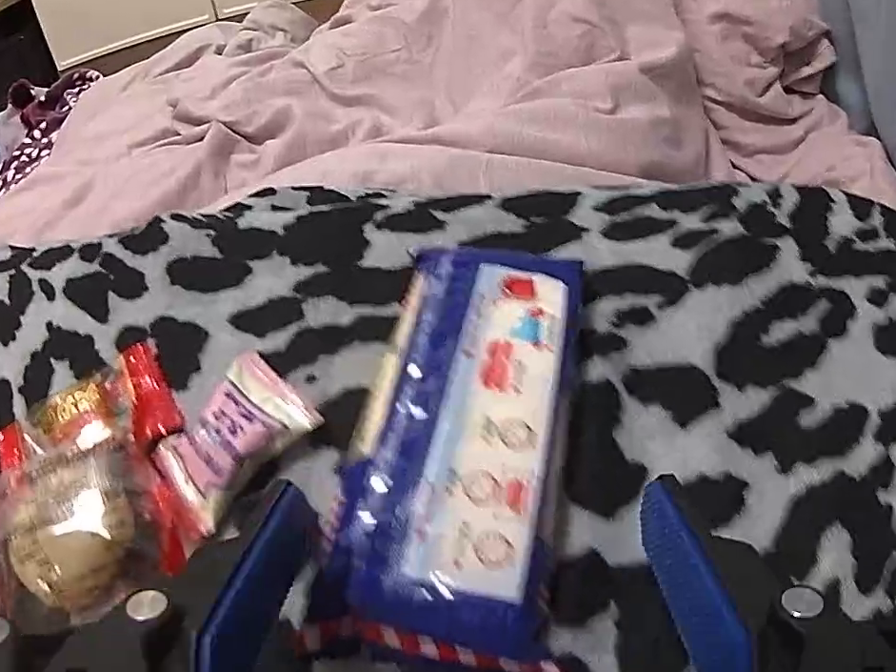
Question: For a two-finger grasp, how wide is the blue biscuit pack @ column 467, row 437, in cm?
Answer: Approximately 4.5 cm.

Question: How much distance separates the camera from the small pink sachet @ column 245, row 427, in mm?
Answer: Approximately 140 mm.

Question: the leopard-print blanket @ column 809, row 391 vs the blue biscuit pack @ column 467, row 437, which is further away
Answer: The leopard-print blanket.

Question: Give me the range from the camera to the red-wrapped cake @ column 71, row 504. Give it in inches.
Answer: Approximately 4.5 in.

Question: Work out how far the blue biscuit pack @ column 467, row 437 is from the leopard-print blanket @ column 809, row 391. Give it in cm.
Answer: Approximately 10.3 cm.

